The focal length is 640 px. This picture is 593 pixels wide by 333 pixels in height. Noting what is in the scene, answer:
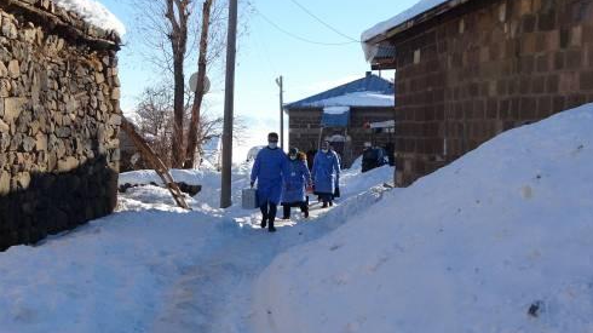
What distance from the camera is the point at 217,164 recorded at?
31.0 metres

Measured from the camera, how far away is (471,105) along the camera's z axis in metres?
8.55

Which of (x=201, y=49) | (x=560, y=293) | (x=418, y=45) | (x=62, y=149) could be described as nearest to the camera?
(x=560, y=293)

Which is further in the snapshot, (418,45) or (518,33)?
(418,45)

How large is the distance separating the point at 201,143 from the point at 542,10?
1877 centimetres

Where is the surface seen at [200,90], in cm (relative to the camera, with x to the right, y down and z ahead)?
(-300, -237, 2022)

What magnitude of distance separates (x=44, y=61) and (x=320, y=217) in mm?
5267

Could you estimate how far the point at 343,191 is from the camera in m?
18.8

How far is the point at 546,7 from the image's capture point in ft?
22.5

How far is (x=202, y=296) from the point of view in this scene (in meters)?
6.02

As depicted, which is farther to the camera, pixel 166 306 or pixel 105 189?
pixel 105 189

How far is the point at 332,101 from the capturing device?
28611 millimetres

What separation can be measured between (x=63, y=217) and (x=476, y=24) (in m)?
6.06

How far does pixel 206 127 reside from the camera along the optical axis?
27135 mm

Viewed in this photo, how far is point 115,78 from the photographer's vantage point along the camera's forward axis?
10.7 meters

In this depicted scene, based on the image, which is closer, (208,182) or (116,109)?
(116,109)

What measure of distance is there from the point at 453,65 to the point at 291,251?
371 cm

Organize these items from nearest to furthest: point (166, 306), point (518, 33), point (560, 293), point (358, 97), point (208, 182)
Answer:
1. point (560, 293)
2. point (166, 306)
3. point (518, 33)
4. point (208, 182)
5. point (358, 97)

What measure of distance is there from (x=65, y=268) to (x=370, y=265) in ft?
8.80

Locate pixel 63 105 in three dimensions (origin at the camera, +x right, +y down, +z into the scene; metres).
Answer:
(-3.18, -0.82, 8.82)

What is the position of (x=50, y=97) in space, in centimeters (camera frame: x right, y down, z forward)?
(-319, -89, 838)

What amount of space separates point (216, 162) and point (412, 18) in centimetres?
2427

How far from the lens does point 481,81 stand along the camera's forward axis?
27.1 ft
